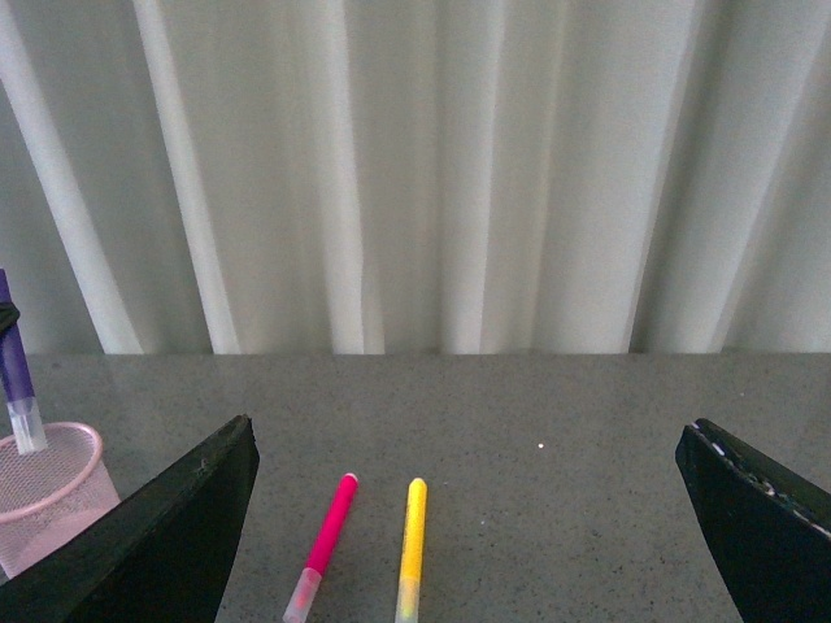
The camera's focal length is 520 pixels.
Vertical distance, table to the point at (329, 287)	0.089m
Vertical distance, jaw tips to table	0.282m
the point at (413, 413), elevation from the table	0.000m
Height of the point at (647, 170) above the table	0.232m
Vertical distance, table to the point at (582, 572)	0.000m
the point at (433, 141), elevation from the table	0.254m
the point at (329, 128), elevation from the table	0.273m
